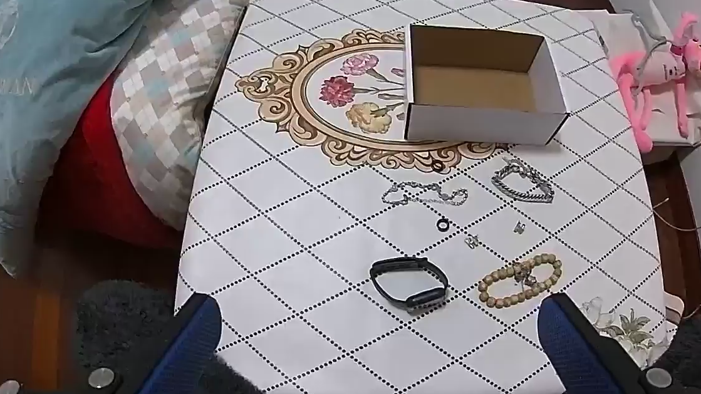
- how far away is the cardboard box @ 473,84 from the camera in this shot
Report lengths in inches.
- I'd say 18.5 in.
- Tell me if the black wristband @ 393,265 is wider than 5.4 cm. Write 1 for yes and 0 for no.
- 1
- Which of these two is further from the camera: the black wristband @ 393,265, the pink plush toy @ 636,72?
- The pink plush toy lies farther out.
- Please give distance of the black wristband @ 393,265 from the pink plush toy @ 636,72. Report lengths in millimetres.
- About 829 mm, straight-line.
